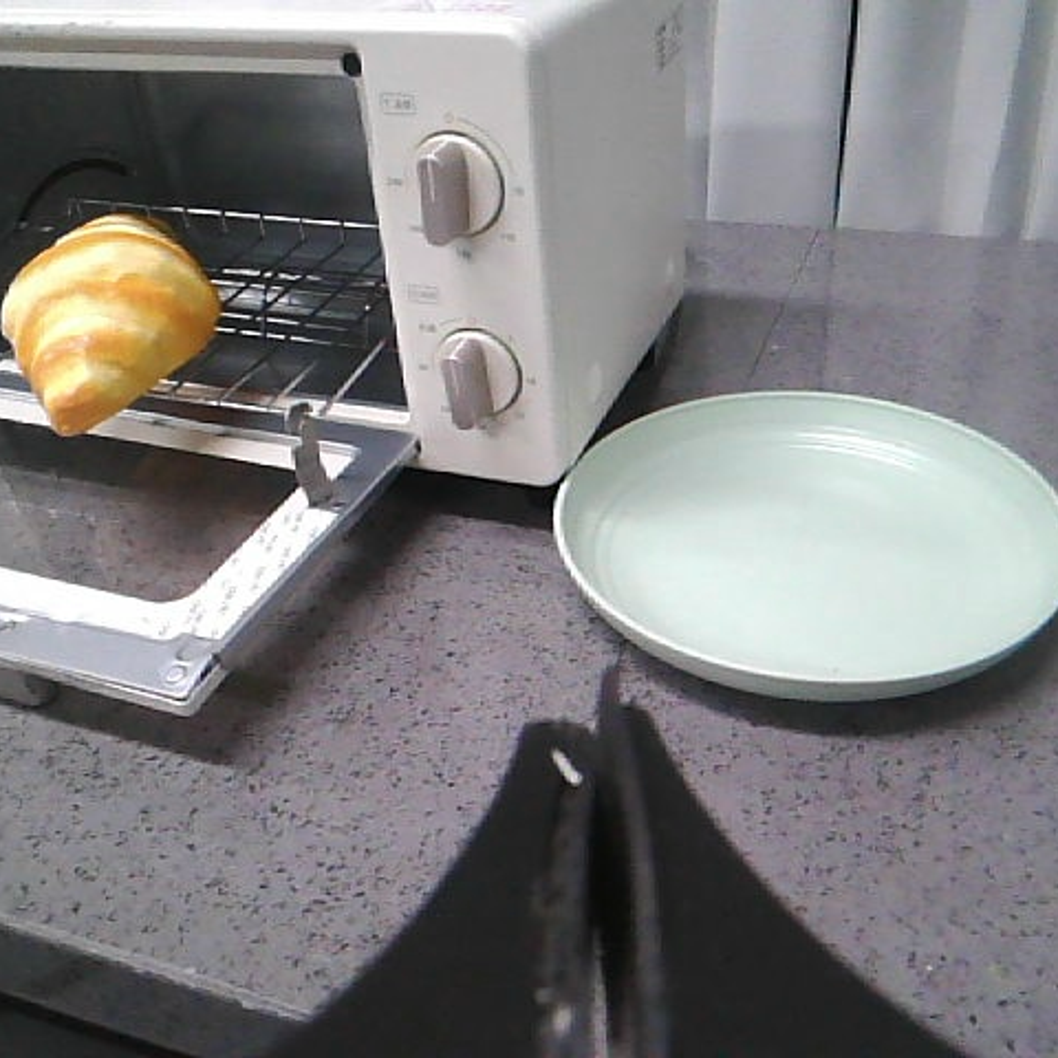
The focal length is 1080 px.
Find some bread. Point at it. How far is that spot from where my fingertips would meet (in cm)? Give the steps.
Where the fingertips would meet: at (598, 801), depth: about 11.7 cm
Bread: at (115, 307), depth: about 41.7 cm
Forward = object depth - fingertip depth = 41.7 - 11.7 = 30.0 cm
Right of the fingertips: about -17.7 cm
Down from the fingertips: about -10.7 cm
Straight-line distance = sqrt(forward^2 + right^2 + down^2) = sqrt(30.0^2 + (-17.7)^2 + (-10.7)^2) = 36.4 cm
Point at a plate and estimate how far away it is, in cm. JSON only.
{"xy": [794, 545], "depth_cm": 44.5}
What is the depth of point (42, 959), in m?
0.315
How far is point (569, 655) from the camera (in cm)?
40.1
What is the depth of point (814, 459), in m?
0.490
